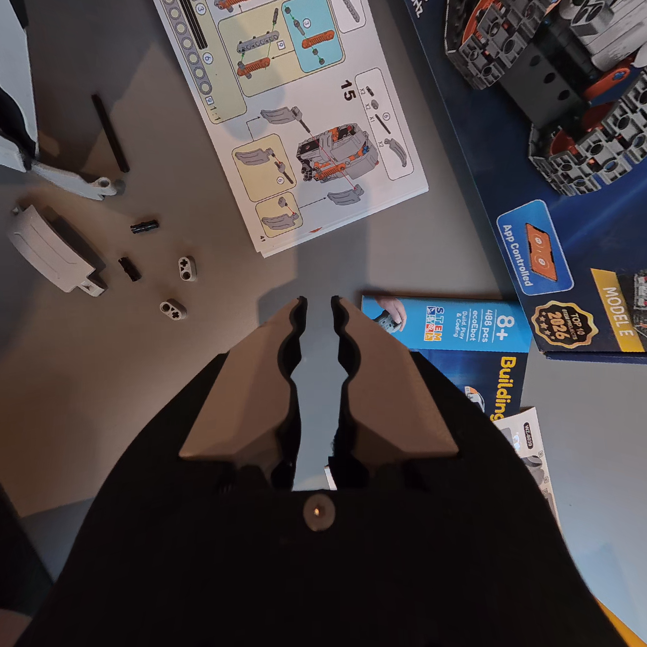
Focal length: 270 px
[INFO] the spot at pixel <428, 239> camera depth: 19.2 cm
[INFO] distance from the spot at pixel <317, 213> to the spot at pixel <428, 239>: 8.1 cm
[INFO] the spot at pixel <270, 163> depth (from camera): 18.1 cm
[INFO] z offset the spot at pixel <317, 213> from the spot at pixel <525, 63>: 6.0 cm
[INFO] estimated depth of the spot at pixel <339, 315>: 12.1 cm
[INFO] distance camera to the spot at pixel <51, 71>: 17.0 cm
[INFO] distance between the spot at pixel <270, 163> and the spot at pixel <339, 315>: 12.7 cm
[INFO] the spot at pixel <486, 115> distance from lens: 14.7 cm
